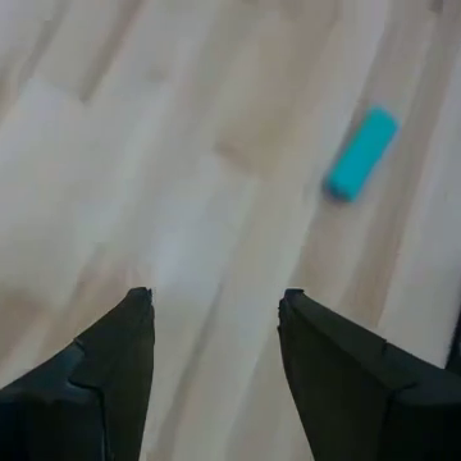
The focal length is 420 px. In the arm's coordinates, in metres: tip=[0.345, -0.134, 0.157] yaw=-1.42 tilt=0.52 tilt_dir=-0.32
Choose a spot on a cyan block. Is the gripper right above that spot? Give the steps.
Cyan block: at (363, 153)
Where the gripper would land: (133, 290)
Error right in the picture ≈ 0.165 m
Error up in the picture ≈ 0.099 m
Picture right, in the arm's axes = (cos(yaw), sin(yaw)) = (cos(-1.42), sin(-1.42)) = (0.150, -0.989)
Picture up, in the arm's axes = (-sin(yaw), cos(yaw)) = (0.989, 0.150)
Move = error right · picture right + error up · picture up = 0.165 · (0.150, -0.989) + 0.099 · (0.989, 0.150) = (0.123, -0.148) m
Goal = tip + move = (0.345, -0.134) + (0.123, -0.148) = (0.468, -0.282) m
Distance to move = √(0.123² + (-0.148)²) = 0.192 m
Lined up (within 0.02 m)? 0.192 ≥ 0.02, so no
